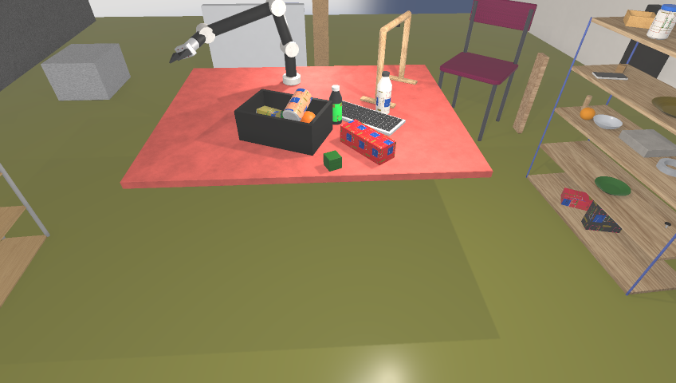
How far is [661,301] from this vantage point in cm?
167.7

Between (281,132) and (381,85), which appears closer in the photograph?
(281,132)

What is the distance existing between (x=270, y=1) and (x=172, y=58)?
0.471 m

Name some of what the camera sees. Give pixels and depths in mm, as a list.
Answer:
- box (269, 111): 1362 mm
- keyboard (371, 118): 1496 mm
- bottle (336, 104): 1433 mm

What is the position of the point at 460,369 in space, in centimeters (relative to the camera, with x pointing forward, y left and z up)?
(143.7, -47.3, -68.6)

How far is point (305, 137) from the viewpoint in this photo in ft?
4.197

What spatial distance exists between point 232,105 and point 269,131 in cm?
40.0

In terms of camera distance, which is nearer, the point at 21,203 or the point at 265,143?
the point at 265,143

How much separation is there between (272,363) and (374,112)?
1078mm

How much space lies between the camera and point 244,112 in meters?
1.314

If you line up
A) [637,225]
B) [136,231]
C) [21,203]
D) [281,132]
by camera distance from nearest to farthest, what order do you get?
1. [281,132]
2. [637,225]
3. [136,231]
4. [21,203]

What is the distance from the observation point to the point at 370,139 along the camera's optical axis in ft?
4.186

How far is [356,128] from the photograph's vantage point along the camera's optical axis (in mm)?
1335

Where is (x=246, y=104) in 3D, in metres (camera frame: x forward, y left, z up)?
(1.364, 0.335, 0.320)

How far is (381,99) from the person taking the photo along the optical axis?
4.968 feet

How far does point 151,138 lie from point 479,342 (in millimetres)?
1525

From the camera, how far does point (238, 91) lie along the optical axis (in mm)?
1728

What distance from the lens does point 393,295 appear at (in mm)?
1694
